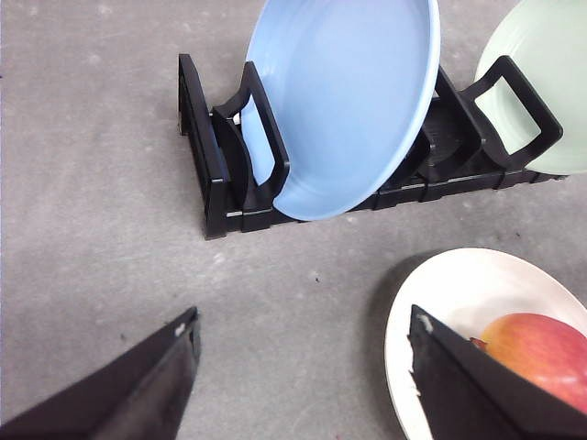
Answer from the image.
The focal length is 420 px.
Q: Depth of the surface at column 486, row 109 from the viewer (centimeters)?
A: roughly 45.3 cm
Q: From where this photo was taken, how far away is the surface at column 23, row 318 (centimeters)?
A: roughly 27.5 cm
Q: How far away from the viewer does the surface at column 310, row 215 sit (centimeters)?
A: roughly 30.3 cm
